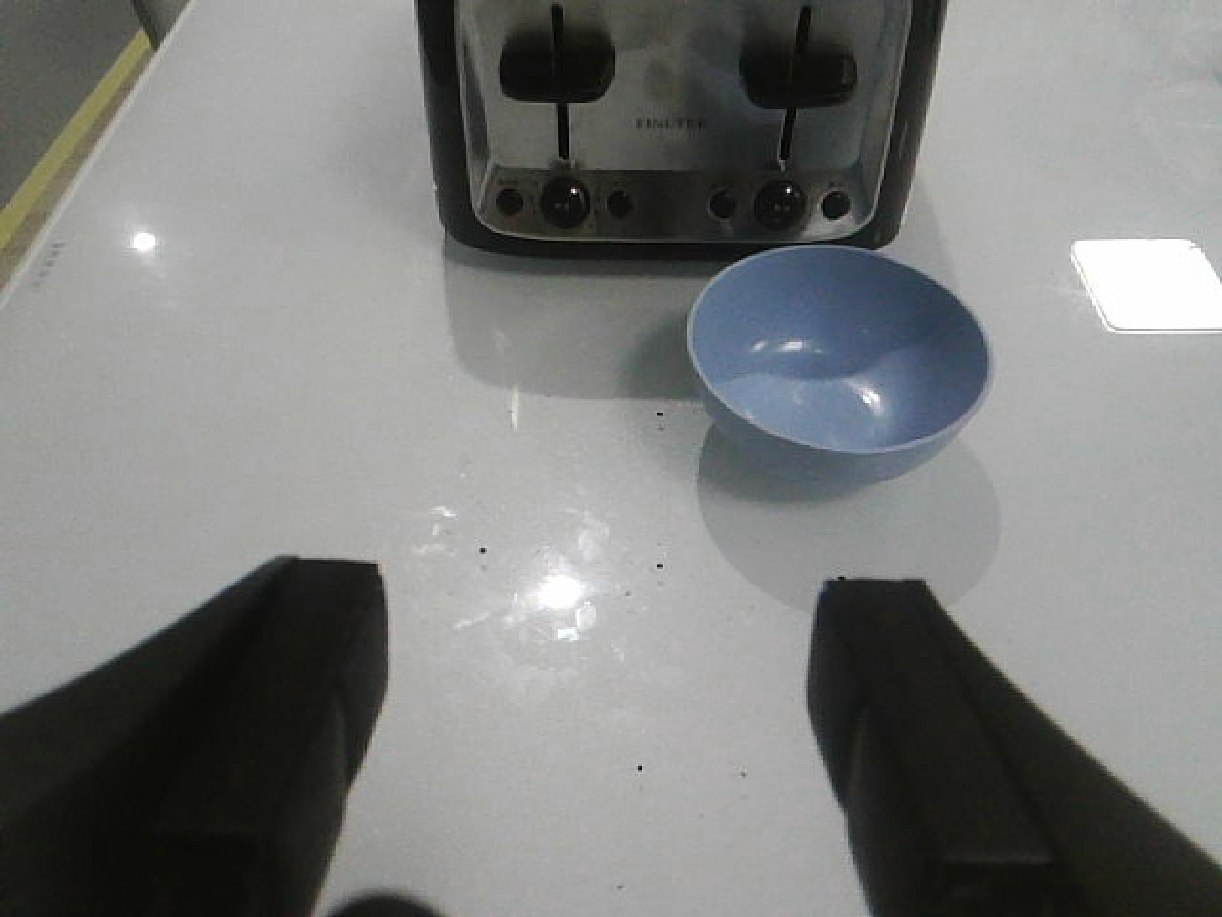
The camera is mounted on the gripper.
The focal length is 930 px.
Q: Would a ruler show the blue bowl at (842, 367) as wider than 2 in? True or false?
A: True.
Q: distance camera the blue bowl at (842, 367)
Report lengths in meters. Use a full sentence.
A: Looking through the camera, the blue bowl at (842, 367) is about 0.48 m away.
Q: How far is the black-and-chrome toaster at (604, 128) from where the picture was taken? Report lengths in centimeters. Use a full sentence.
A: The distance from the camera to the black-and-chrome toaster at (604, 128) is 48 cm.
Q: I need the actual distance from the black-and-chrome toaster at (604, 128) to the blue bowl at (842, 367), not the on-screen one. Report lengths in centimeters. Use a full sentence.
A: The vector from the black-and-chrome toaster at (604, 128) to the blue bowl at (842, 367) has a length of 17 cm.
